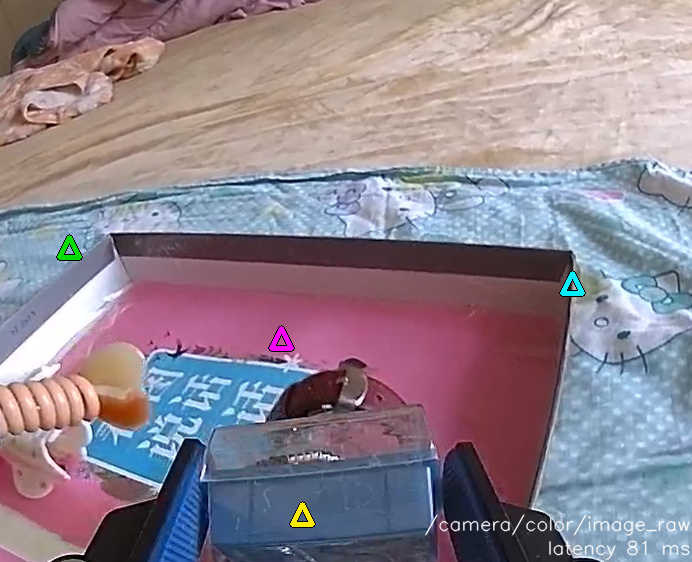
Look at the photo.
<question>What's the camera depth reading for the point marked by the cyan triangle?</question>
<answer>~25.6 cm</answer>
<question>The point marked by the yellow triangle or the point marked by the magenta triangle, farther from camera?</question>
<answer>the point marked by the magenta triangle</answer>
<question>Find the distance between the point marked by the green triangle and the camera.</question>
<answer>~48.3 cm</answer>
